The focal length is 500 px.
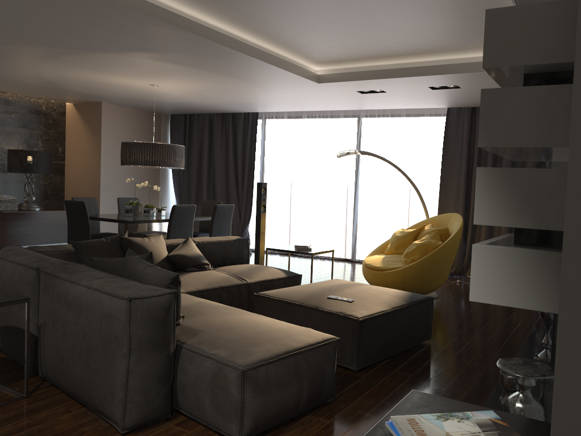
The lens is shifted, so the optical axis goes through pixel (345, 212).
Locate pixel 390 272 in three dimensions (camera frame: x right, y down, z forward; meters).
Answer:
(0.49, 0.65, 5.45)

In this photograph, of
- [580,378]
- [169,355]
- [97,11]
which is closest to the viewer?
[580,378]

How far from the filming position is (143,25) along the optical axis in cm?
410

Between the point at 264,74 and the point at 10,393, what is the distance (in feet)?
13.1

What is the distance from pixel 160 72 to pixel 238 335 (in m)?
4.21

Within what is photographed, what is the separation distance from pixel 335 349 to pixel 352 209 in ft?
18.9

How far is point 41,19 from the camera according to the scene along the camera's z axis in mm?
4054

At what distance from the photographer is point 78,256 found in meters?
3.92

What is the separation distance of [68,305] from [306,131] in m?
6.48

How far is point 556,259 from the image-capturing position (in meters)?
1.08

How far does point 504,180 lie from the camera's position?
1.13 metres

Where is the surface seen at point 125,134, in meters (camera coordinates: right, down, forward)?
(-3.86, -1.38, 8.77)

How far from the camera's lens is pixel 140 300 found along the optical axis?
7.89 ft

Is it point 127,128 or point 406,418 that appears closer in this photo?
point 406,418

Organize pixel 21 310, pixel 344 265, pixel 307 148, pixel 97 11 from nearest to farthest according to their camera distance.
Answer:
pixel 21 310
pixel 97 11
pixel 344 265
pixel 307 148

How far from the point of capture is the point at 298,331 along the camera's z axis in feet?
9.44

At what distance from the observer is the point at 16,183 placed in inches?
319

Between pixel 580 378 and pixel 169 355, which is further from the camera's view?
pixel 169 355

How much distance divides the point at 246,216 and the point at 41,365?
6313mm

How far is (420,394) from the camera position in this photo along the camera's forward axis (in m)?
1.67

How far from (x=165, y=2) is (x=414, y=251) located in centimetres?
346

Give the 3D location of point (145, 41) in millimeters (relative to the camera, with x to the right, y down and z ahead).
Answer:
(-1819, -1565, 4547)

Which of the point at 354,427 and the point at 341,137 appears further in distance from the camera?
the point at 341,137
